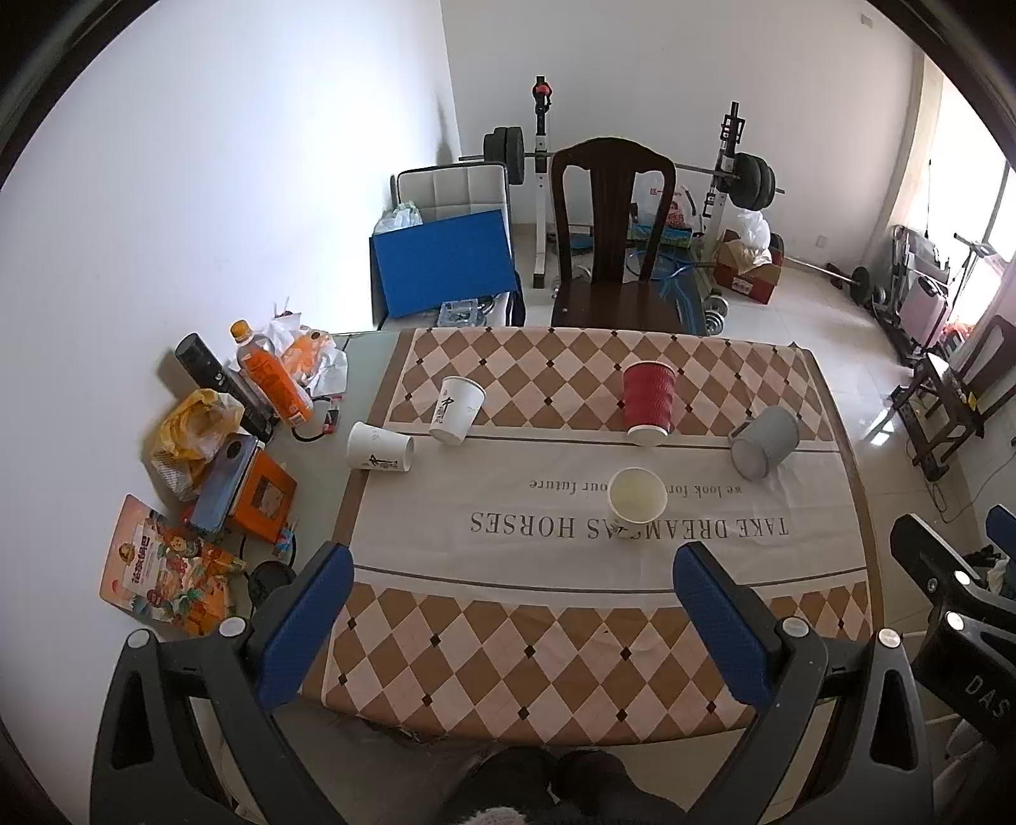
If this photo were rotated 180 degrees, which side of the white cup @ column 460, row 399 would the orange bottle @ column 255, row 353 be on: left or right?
Right.
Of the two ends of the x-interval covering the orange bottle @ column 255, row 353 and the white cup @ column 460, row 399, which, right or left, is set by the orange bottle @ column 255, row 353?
Left.
